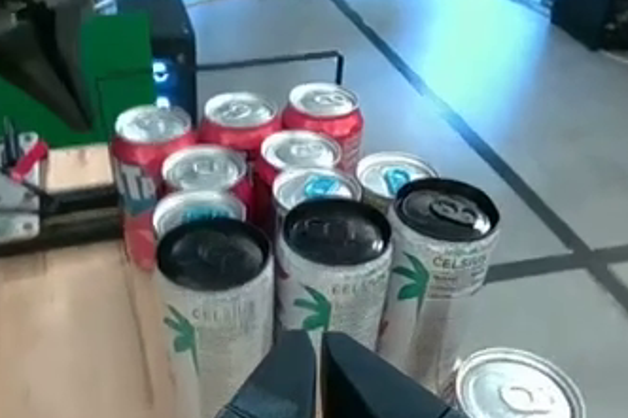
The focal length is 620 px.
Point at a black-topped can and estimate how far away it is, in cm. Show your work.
Position in the image: (212, 252)
Edge pixels: (165, 330), (271, 330)
Size in the image = 271 − 165 = 106 px
Physical size ≈ 4.9 cm
Depth = focal length × physical size ÷ size in the image = 620 × 4.9 ÷ 106 = 28.7 cm
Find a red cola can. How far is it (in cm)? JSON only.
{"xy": [239, 123], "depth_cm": 44.6}
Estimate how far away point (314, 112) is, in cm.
46.1
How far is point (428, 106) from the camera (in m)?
2.63
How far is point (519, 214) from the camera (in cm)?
204.6
